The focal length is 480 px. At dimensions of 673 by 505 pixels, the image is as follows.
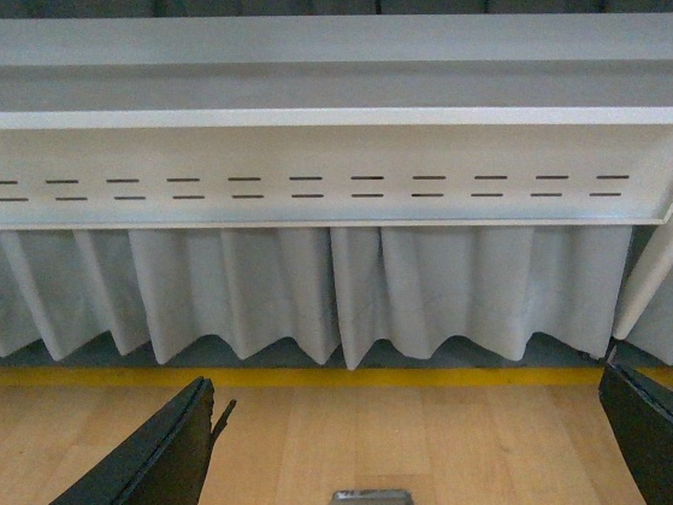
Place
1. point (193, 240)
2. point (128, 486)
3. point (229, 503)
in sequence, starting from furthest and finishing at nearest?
point (193, 240) > point (229, 503) > point (128, 486)

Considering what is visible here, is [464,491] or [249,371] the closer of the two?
[464,491]

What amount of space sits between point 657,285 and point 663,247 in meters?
0.072

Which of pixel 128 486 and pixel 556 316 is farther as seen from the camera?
pixel 556 316

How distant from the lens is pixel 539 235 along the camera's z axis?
2.589 feet

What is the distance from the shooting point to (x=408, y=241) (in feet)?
2.591

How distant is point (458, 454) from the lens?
29.61 inches

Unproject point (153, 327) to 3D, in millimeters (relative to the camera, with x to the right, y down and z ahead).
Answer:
(-323, 132, 850)

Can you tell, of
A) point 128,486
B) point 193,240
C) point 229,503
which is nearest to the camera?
point 128,486

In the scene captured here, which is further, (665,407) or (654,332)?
(654,332)

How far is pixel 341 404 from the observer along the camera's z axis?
0.844m

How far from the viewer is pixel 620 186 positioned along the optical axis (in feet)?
2.306

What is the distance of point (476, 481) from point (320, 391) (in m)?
0.308

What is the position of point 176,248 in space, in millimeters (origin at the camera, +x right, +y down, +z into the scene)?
(-278, -6, 841)

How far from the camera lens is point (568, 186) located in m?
0.715

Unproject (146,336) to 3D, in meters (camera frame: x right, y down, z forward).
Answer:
(-0.371, 0.165, 0.938)

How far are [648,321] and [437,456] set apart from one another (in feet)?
1.518

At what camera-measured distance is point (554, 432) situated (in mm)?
773

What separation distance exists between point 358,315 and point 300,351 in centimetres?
18.0

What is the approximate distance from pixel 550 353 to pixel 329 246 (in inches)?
19.57

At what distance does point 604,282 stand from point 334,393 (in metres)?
0.514

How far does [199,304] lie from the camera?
91.0 cm

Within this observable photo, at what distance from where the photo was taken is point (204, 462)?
0.093 metres
